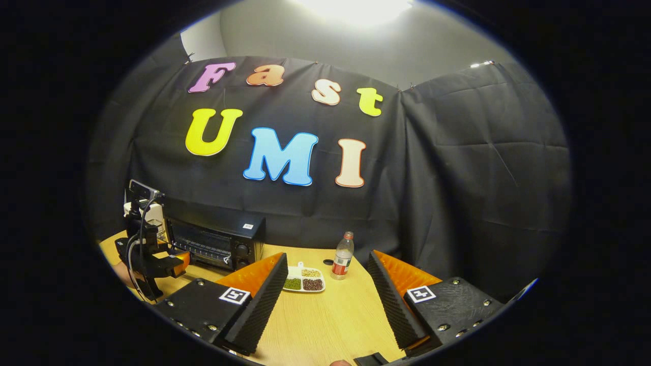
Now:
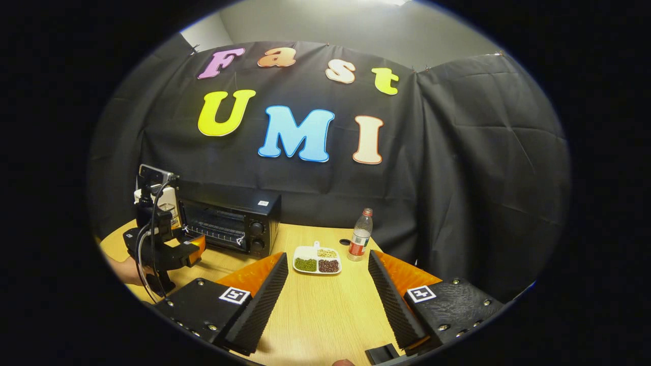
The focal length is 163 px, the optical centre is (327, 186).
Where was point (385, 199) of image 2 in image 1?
[368, 220]
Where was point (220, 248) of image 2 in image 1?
[206, 266]
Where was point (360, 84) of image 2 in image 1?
[345, 105]
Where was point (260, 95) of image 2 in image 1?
[247, 115]
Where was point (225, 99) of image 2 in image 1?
[213, 118]
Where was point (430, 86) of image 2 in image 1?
[413, 105]
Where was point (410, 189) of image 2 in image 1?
[392, 209]
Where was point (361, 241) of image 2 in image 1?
[343, 261]
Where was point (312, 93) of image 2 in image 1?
[297, 115]
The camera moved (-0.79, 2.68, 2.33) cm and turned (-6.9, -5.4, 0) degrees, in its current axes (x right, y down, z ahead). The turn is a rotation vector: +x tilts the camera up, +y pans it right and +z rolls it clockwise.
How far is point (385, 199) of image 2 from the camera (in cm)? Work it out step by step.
In image 1: (368, 220)
Lens distortion: small
With the camera's turn undone = (368, 220) rotated by (6.9, 5.4, 0) degrees = (384, 201)
Parallax in y = 201 - 199 = 2 px, too small to triangulate
Estimated depth ≈ 80.7 cm
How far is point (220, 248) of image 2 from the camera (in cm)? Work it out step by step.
In image 1: (206, 266)
Lens distortion: too large to triangulate
Estimated depth ≈ 41.2 cm
